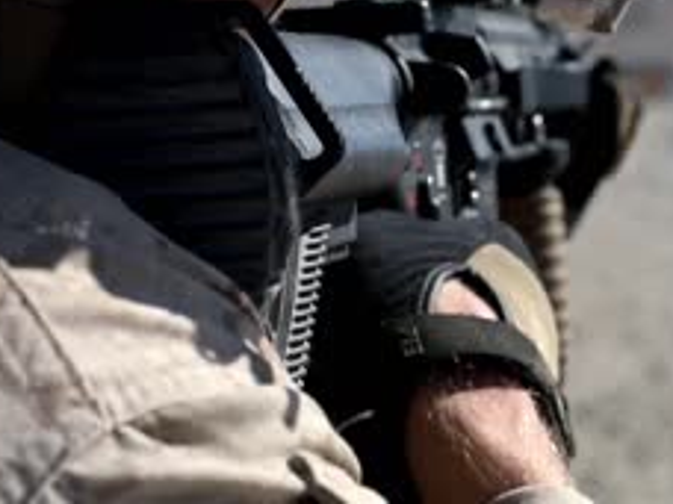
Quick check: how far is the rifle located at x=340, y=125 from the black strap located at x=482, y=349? 0.12 m
